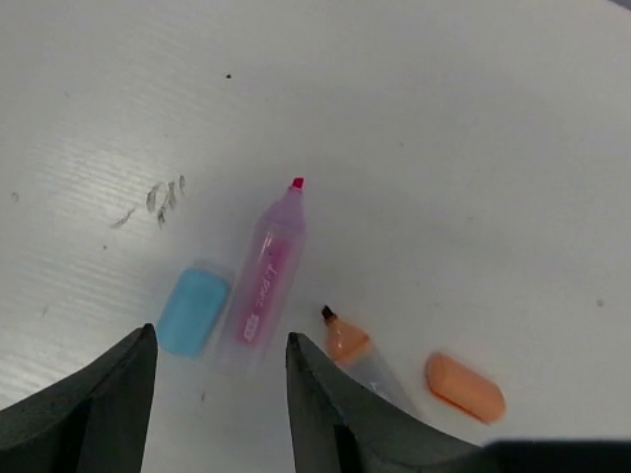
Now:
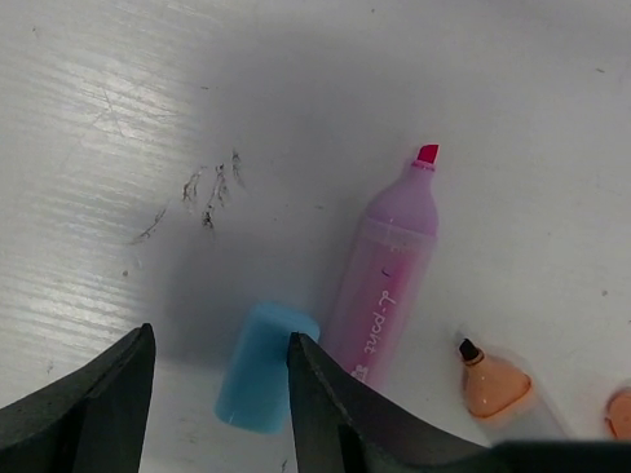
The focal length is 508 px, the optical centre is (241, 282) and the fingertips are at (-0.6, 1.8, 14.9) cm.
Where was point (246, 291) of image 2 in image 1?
[183, 263]
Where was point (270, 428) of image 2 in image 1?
[192, 352]
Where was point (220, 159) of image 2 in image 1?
[172, 178]
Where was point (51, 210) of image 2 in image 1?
[62, 202]
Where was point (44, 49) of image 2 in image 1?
[70, 105]
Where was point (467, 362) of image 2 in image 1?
[326, 320]
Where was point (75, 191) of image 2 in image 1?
[79, 192]
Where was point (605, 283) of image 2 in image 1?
[417, 277]
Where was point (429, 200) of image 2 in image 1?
[299, 211]
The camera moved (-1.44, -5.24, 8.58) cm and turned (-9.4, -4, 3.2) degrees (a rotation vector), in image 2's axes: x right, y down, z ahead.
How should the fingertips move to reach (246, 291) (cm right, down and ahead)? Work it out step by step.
Same point in image 1: (183, 263)
Lens distortion: small
With the camera's turn undone = (183, 263) rotated by (9.4, 4, -3.2) degrees = (215, 181)
Shift in y = 181 − 291 = -110 px
Pixels from centre = 181 − 282 = -101 px
Depth = (focal length × move down − pixels from centre × move ahead) ÷ shift = (508 × (-5.24) − (-101) × 8.58) ÷ (-110) = (-2661.92 − (-866.58)) ÷ (-110) = -1795.34 ÷ (-110) = 16.3 cm
Right of the camera = (x − centre x) × depth ÷ focal length = (246 − 241) × 16.3 ÷ 508 = 0.2 cm
Down from the camera = (y − centre y) × depth ÷ focal length = (291 − 282) × 16.3 ÷ 508 = 0.3 cm
From the fingertips = (right, down, depth) − fingertips = (0.2, 0.3, 16.3) − (-0.6, 1.8, 14.9) = (0.8, -1.5, 1.4) cm
Would closing now pinch that exact spot? no
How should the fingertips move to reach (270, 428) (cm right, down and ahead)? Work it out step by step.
Same point in image 1: (192, 352)
Lens distortion: small
With the camera's turn undone = (192, 352) rotated by (9.4, 4, -3.2) degrees = (230, 270)
Shift in y = 270 − 428 = -158 px
Pixels from centre = 270 − 282 = -12 px
Depth = (focal length × move down − pixels from centre × move ahead) ÷ shift = (508 × (-5.24) − (-12) × 8.58) ÷ (-158) = (-2661.92 − (-102.96)) ÷ (-158) = -2558.96 ÷ (-158) = 16.2 cm
Right of the camera = (x − centre x) × depth ÷ focal length = (270 − 241) × 16.2 ÷ 508 = 0.9 cm
Down from the camera = (y − centre y) × depth ÷ focal length = (428 − 282) × 16.2 ÷ 508 = 4.7 cm
From the fingertips = (right, down, depth) − fingertips = (0.9, 4.7, 16.2) − (-0.6, 1.8, 14.9) = (1.5, 2.9, 1.3) cm
Would closing now pinch that exact spot? no
